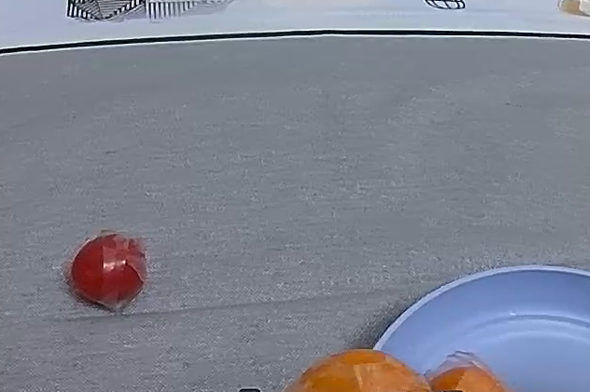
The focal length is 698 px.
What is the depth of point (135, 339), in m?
0.285
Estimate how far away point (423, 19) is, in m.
0.489
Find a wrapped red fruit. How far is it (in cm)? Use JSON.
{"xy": [108, 269], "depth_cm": 28.1}
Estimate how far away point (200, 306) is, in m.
0.303
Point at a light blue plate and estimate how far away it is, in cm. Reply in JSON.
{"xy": [573, 334], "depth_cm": 31.8}
